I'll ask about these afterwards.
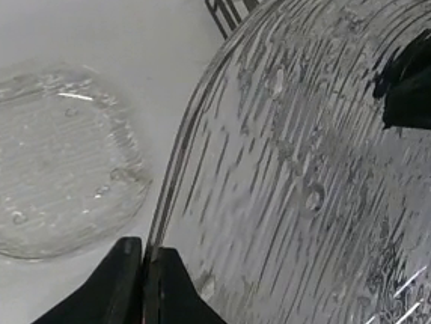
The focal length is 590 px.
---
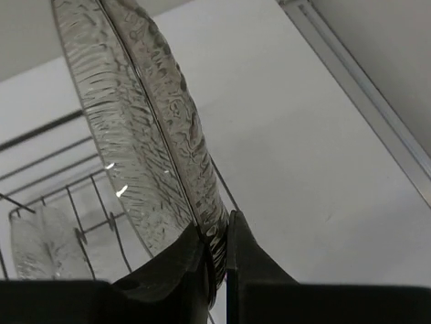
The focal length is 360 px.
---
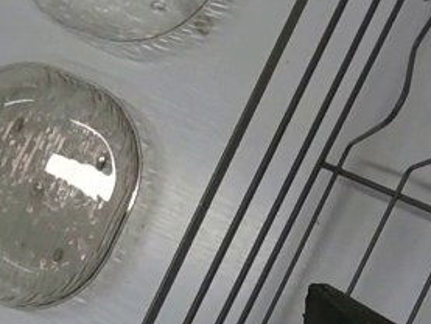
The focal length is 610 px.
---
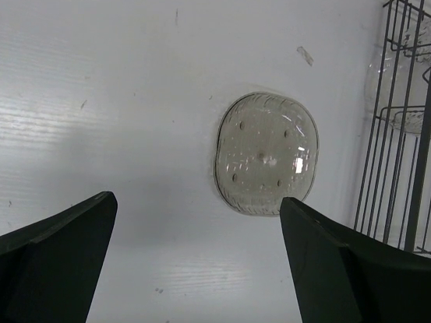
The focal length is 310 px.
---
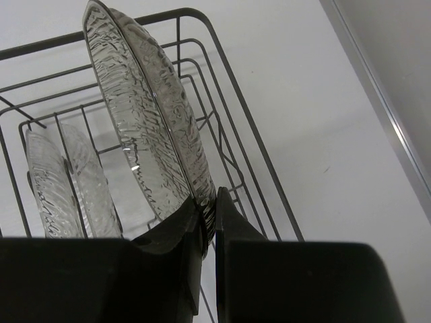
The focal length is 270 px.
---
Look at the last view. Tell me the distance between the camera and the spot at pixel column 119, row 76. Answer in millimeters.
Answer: 162
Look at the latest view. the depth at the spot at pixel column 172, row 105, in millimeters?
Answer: 118
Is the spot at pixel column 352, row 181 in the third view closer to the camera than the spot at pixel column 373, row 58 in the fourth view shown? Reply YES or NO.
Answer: YES
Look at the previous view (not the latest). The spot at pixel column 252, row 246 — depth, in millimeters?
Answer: 379
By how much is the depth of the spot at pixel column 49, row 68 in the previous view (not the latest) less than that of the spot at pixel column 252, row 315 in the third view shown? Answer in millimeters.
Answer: 55
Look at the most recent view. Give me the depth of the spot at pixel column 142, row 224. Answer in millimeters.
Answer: 313
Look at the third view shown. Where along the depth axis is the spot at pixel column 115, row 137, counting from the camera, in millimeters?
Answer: 371
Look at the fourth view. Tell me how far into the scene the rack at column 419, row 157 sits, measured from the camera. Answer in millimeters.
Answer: 332
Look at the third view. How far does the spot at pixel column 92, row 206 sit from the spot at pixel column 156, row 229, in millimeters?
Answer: 44
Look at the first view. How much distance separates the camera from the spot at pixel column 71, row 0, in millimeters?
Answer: 477
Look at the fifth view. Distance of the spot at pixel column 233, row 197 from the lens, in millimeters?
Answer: 334
